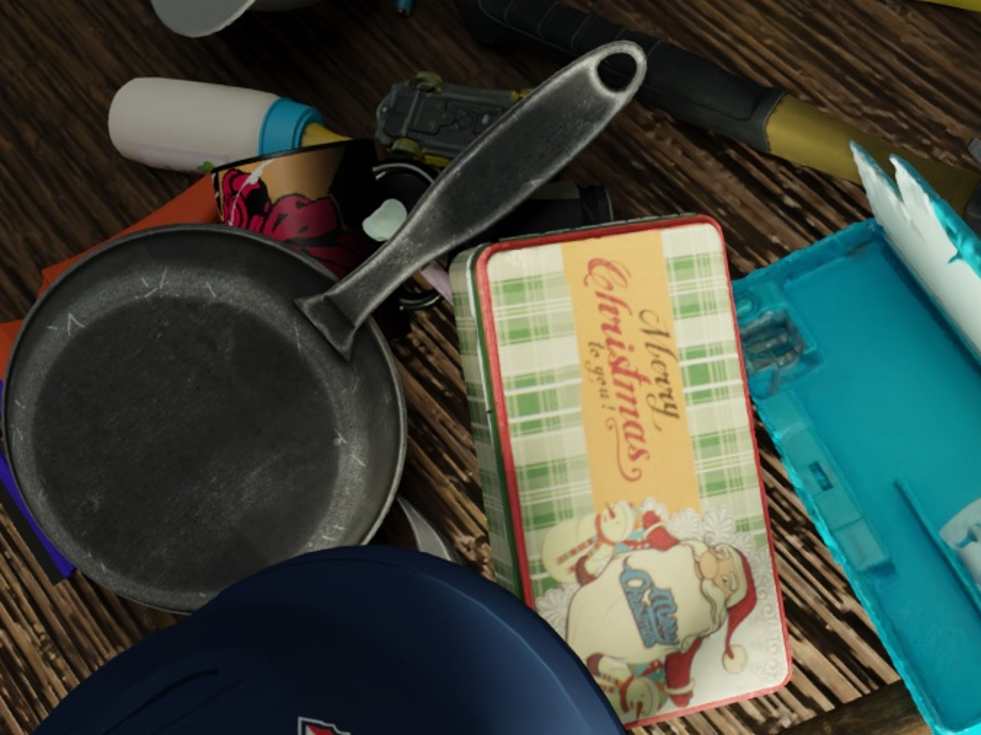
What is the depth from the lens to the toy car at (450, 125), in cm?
71.1
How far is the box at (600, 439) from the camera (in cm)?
55.8
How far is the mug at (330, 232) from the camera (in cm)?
65.6
